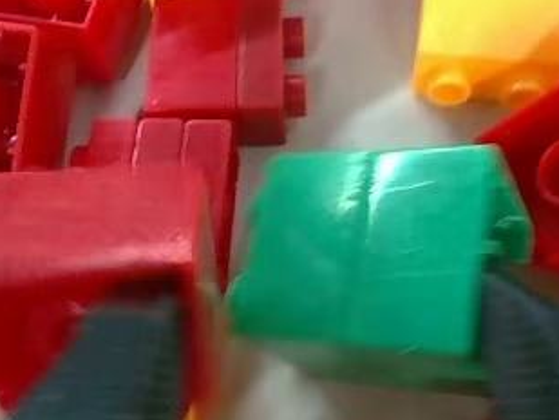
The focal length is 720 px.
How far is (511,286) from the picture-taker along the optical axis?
0.273 feet

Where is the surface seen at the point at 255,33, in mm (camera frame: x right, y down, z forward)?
(-5, -36, 146)

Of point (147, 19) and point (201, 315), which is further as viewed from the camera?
point (147, 19)

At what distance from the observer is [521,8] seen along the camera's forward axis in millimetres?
136

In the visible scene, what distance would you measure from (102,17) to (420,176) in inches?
2.96

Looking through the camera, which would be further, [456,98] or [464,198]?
[456,98]

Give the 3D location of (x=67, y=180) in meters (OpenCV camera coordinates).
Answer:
(-0.030, -0.004, 0.101)

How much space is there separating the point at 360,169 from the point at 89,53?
6.7 centimetres

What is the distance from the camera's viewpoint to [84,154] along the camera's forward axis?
14.2 cm

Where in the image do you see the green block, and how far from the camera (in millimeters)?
(369,265), 102 millimeters

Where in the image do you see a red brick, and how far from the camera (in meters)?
(73, 268), 0.089 meters

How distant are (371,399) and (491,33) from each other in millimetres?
74

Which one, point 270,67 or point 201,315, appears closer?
point 201,315

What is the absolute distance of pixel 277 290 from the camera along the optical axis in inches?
4.13

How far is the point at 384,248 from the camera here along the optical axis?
102 mm

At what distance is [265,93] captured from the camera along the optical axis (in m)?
0.139

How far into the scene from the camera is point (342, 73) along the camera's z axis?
15.8 cm

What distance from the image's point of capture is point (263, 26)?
0.482 feet
